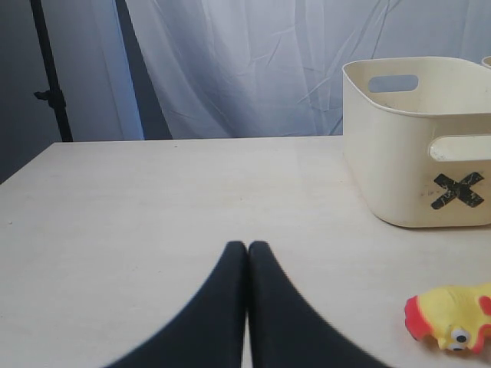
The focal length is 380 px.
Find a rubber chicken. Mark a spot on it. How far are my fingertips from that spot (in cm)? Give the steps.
Where the fingertips would meet: at (249, 267), depth ≈ 12.0 cm
Rubber chicken: at (453, 314), depth ≈ 29.0 cm
Ahead = object depth - fingertip depth = 29.0 - 12.0 = 17.0 cm
Right of the fingertips ≈ 15.7 cm
Down from the fingertips ≈ 8.1 cm
Total distance = √(ahead² + right² + down²) = √(17.0² + 15.7² + 8.1²) = 24.5 cm
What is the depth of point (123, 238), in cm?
45.1
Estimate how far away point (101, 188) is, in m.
0.56
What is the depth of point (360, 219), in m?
0.45
